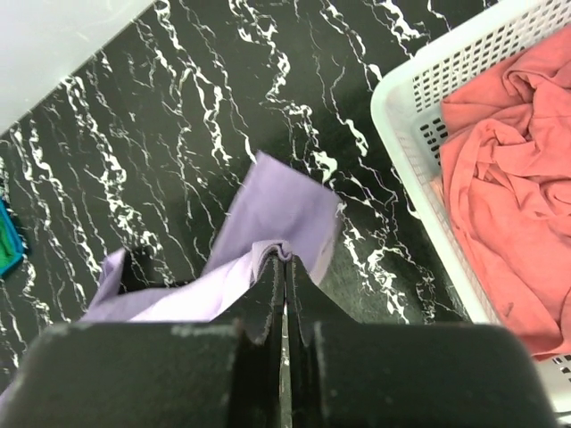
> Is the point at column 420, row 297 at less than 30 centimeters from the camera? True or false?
false
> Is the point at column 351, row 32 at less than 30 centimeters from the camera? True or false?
false
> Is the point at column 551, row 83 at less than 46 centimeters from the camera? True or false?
true
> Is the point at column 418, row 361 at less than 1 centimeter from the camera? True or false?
false
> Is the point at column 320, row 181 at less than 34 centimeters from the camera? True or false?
false
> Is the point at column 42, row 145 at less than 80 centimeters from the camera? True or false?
true
